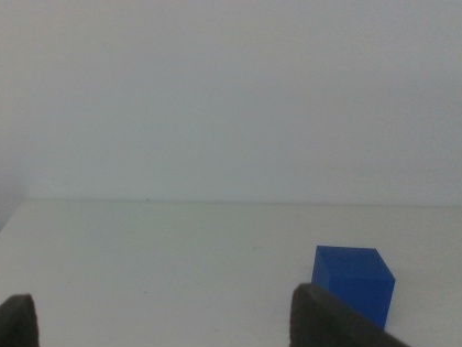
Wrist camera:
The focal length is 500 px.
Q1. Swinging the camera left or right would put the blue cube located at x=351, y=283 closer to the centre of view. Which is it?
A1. Right

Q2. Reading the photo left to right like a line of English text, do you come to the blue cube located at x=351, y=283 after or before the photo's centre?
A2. After

